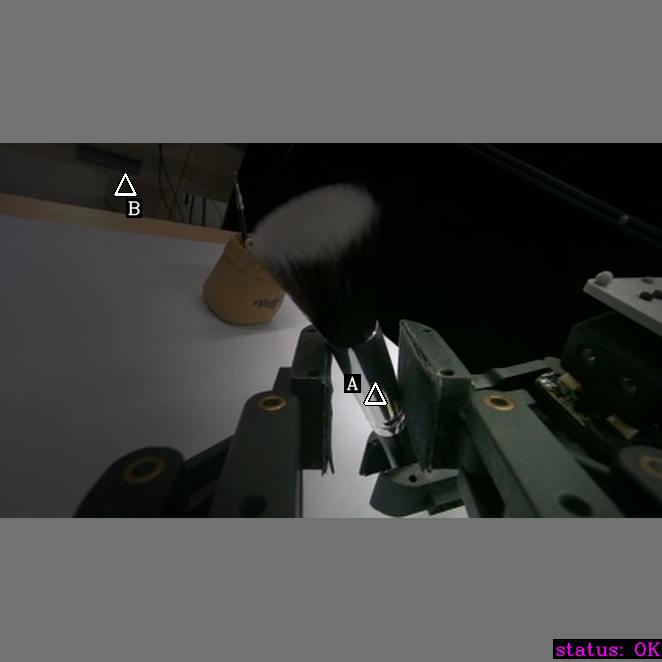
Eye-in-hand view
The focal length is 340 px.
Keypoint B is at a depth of 1.687 metres.
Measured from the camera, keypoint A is 0.096 metres away.
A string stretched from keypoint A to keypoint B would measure 2.046 metres.
